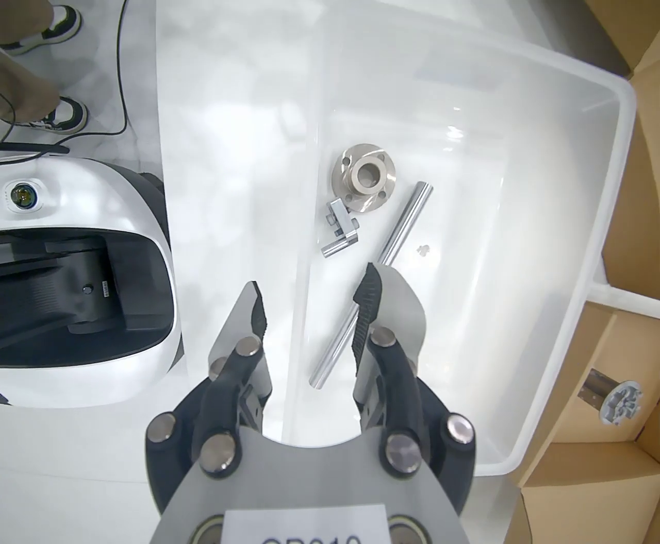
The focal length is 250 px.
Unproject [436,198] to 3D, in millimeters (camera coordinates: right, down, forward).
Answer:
(107, -67, 233)

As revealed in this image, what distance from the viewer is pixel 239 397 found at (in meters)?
0.071

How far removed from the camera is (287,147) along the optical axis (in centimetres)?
21.3

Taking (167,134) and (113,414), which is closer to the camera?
(167,134)

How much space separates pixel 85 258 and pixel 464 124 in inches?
28.96

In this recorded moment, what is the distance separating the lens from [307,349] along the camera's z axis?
263mm

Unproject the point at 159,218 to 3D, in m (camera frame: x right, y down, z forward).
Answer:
(-0.361, -0.109, 0.530)

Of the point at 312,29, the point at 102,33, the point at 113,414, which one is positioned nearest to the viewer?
the point at 312,29

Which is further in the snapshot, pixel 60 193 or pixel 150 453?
pixel 60 193

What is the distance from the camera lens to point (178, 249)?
0.741 feet

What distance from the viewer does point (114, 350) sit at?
0.555 m

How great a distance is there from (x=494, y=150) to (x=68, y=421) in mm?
1424

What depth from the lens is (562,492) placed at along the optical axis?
24.8 centimetres

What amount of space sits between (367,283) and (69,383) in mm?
779

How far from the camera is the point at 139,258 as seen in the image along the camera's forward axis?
1.792 ft

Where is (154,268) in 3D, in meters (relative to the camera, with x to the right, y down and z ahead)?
(-0.386, 0.000, 0.551)

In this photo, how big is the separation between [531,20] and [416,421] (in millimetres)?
348

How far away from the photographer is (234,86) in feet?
0.650

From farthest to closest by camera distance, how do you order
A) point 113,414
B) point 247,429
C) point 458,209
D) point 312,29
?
point 113,414 > point 458,209 > point 312,29 > point 247,429

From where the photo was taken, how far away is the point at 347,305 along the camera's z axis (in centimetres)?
25.4

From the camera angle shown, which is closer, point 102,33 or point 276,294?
point 276,294

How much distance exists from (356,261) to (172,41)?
0.797 ft

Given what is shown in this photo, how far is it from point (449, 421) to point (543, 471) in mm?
354
